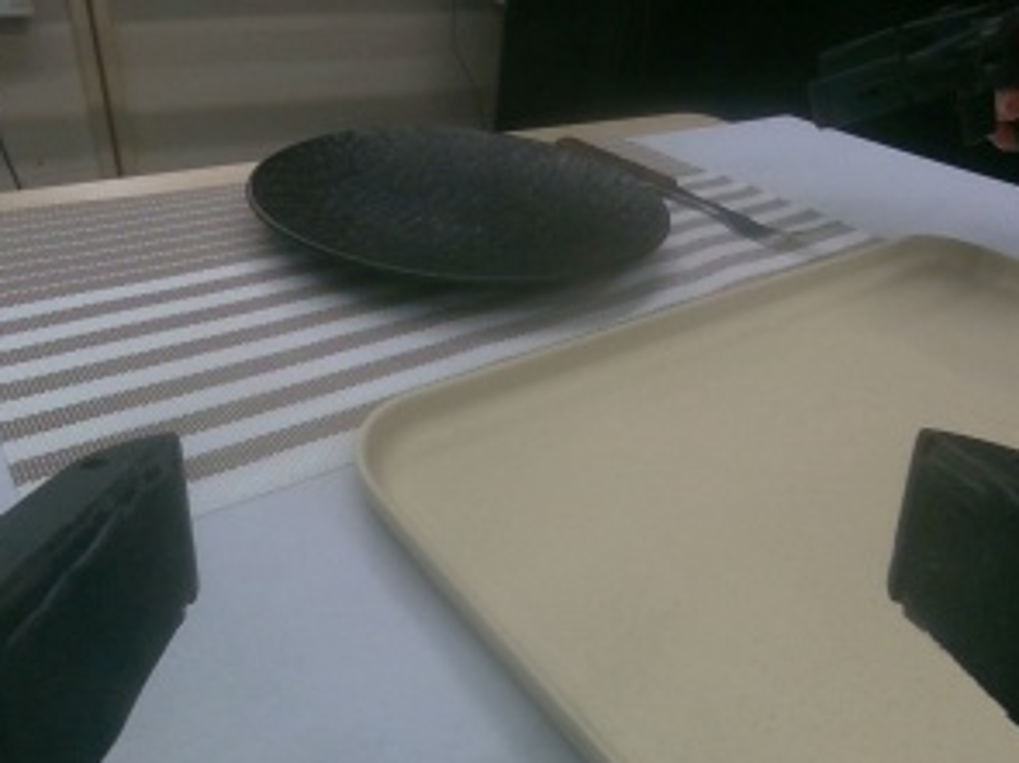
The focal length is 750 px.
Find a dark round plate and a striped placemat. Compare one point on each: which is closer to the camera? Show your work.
Dark round plate: at (464, 205), depth: about 40.3 cm
Striped placemat: at (150, 319), depth: about 29.5 cm
Compare the depths: 29.5 < 40.3
Answer: striped placemat
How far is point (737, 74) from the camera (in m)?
1.386
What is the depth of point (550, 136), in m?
0.608
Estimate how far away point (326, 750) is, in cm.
15.9
